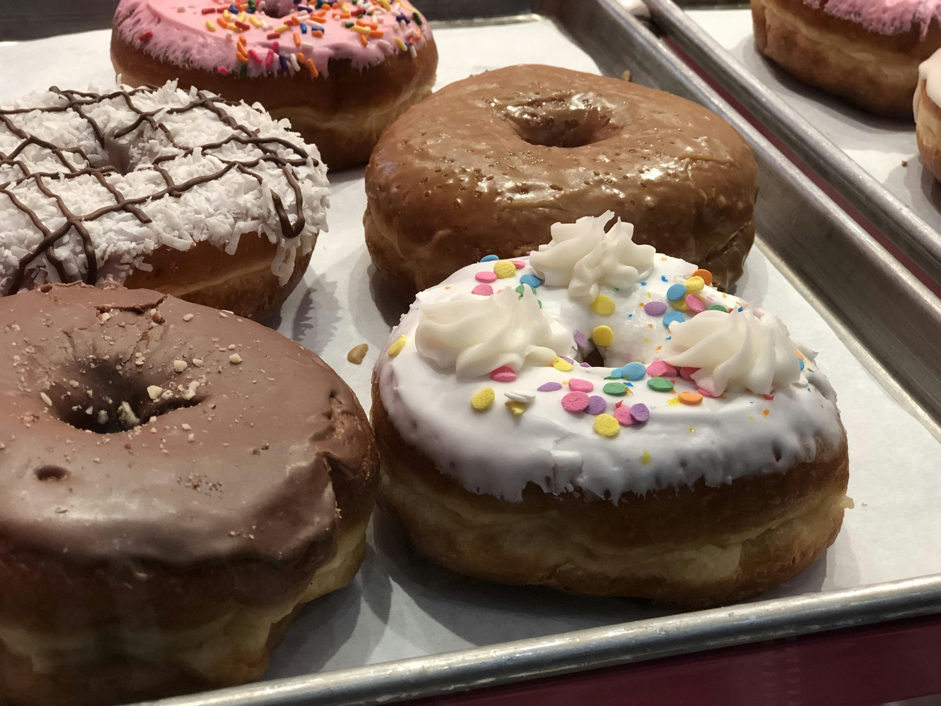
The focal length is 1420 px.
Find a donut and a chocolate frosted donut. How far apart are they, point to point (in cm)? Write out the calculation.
Donut: at (609, 426), depth ≈ 27.1 cm
Chocolate frosted donut: at (552, 172), depth ≈ 34.7 cm
Offset in the image plane ≈ 5.9 cm
Depth offset = 34.7 − 27.1 = 7.6 cm
Total distance = √(offset in the image plane² + depth offset²) = √(5.9² + 7.6²) = 9.6 cm
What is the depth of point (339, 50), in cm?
41.3
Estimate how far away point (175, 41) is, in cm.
40.6
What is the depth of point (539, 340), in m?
0.293
